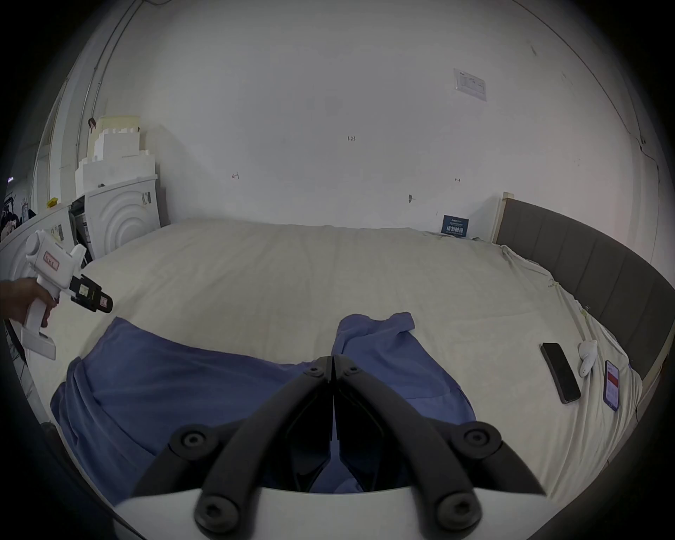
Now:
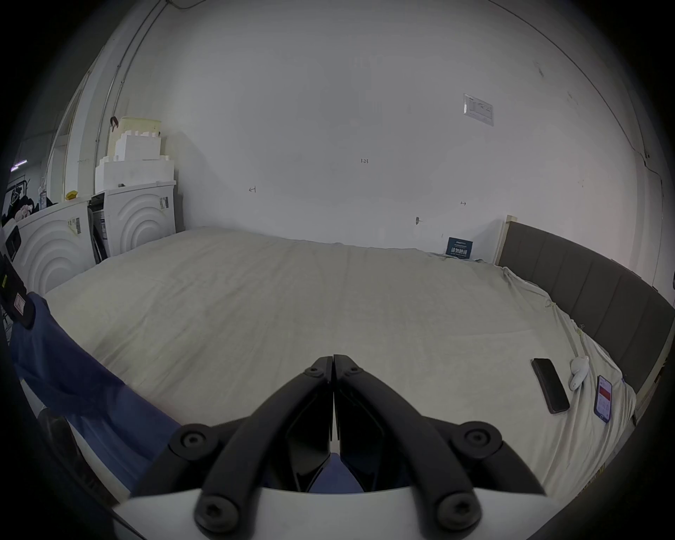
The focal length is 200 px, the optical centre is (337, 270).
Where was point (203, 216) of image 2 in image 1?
[187, 209]
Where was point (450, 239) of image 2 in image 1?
[445, 218]
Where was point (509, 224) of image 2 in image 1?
[506, 201]
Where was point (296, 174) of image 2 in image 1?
[280, 157]
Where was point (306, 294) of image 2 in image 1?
[291, 281]
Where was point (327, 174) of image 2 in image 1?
[312, 155]
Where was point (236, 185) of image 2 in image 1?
[218, 173]
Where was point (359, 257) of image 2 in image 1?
[350, 238]
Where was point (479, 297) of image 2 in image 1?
[480, 277]
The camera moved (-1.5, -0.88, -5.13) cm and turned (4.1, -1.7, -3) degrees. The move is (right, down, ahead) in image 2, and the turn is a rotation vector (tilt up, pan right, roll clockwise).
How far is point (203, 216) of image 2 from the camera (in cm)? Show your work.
Same point in image 1: (187, 209)
Lens distortion: too large to triangulate
Depth by eye ≈ 116.7 cm
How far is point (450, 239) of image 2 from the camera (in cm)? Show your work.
Same point in image 1: (445, 218)
Lens distortion: too large to triangulate
Depth by eye ≈ 107.8 cm
